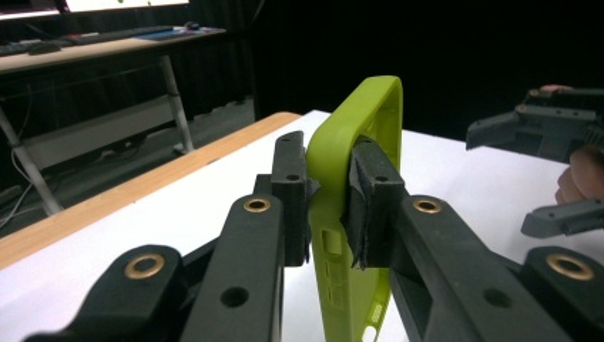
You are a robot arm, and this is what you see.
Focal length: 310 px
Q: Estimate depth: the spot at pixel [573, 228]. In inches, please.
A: 7.7 inches
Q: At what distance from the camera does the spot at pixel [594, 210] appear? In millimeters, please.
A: 187 millimeters
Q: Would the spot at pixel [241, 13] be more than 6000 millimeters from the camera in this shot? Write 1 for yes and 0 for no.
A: 0
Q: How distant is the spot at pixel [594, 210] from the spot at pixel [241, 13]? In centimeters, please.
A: 259.6 centimeters
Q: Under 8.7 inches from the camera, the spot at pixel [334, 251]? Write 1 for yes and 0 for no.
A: 1
